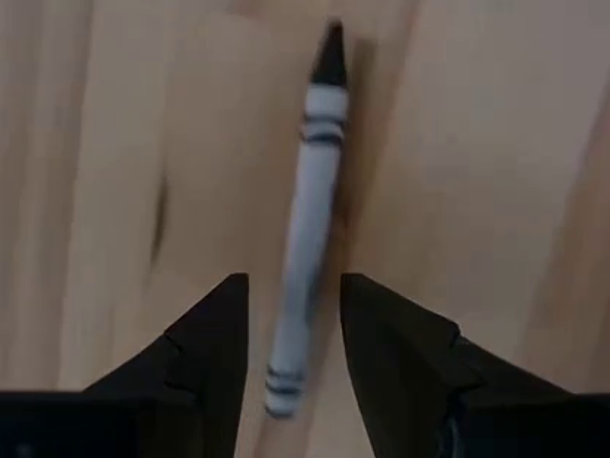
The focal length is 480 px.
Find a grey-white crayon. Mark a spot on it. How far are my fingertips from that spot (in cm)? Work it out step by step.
Where the fingertips would meet: pixel (305, 296), depth ~ 11.0 cm
Grey-white crayon: pixel (327, 99), depth ~ 10.4 cm
Ahead = object depth - fingertip depth = 10.4 - 11.0 = -0.6 cm
Right of the fingertips ~ 0.4 cm
Down from the fingertips ~ -4.4 cm
Straight-line distance = sqrt(ahead**2 + right**2 + down**2) = sqrt((-0.6)**2 + 0.4**2 + (-4.4)**2) = 4.5 cm
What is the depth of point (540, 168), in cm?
10.7
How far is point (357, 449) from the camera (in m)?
0.126
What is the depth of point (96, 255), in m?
0.121
